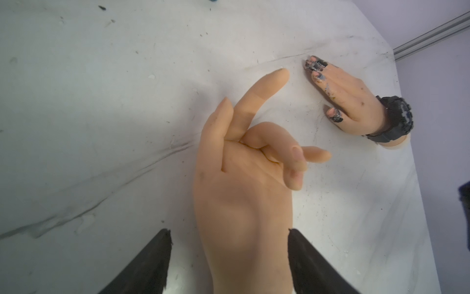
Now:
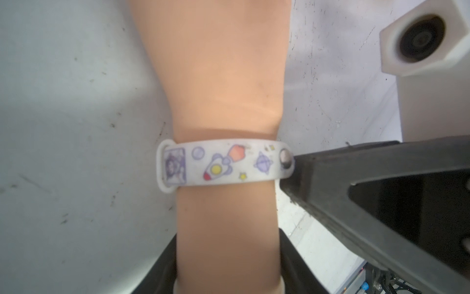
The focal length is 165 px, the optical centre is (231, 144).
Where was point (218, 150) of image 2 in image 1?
out of view
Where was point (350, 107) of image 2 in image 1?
[355, 237]
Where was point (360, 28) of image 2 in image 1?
[354, 173]
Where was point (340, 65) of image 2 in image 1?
[342, 203]
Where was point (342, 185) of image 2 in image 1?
out of view
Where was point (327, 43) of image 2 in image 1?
[332, 188]
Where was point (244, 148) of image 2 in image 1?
out of view
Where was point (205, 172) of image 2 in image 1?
out of view
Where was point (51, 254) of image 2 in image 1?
out of view
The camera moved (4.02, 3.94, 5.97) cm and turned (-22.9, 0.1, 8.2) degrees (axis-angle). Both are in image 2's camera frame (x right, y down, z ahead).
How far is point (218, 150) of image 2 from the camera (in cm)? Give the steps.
Match in image 1: out of view, so can't triangulate
Depth by eye ≈ 5.8 cm
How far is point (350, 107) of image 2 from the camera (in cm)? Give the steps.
Match in image 1: (355, 237)
Lens distortion: small, but non-square pixels can throw off triangulation
Depth by eye ≈ 20.2 cm
